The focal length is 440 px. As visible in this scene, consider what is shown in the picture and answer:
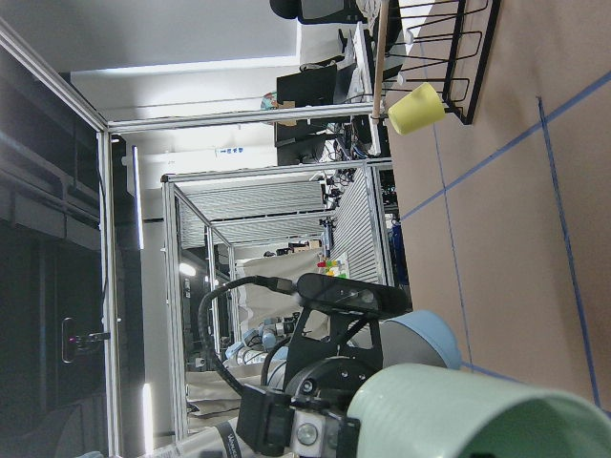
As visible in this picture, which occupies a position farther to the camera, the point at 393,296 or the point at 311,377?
the point at 393,296

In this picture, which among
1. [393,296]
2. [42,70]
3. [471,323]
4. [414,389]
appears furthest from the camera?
[42,70]

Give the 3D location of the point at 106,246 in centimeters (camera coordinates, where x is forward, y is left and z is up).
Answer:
(134.9, 61.2, -5.8)

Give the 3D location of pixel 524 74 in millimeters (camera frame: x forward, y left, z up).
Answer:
(665, -329, 231)

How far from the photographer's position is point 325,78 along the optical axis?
223.4 centimetres

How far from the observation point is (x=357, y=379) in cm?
29.5

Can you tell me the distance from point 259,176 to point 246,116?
755mm

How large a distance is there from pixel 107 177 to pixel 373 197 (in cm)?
118.0

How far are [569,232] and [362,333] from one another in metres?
0.412

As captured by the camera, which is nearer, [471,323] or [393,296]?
[393,296]

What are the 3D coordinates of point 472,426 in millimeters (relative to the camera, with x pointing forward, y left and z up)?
(140, -53, -63)

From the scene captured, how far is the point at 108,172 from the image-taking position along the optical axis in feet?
4.535

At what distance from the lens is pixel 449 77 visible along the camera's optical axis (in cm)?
92.4

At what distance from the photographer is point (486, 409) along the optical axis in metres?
0.143

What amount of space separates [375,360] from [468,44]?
0.719m

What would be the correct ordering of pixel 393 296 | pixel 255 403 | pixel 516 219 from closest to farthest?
pixel 255 403, pixel 393 296, pixel 516 219

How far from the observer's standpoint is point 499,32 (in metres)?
0.720

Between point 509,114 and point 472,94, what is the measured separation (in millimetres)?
118

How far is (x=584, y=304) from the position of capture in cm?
58.3

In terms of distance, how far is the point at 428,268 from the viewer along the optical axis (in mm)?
1205

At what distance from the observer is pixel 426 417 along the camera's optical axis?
0.520ft

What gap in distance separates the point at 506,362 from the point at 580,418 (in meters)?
0.750
